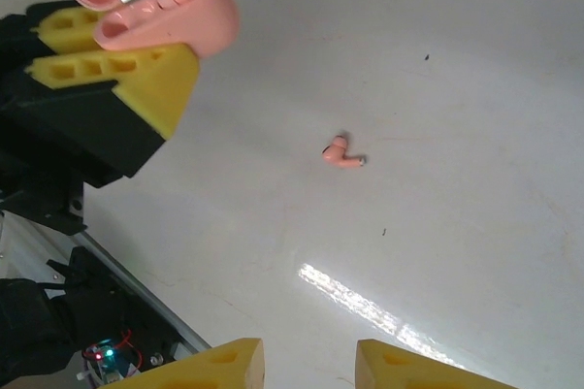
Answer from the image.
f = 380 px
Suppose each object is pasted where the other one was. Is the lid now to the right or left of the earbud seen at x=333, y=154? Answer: right
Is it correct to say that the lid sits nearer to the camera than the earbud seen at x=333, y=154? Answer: yes
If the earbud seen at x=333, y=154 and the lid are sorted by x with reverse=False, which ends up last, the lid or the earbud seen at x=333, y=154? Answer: the earbud
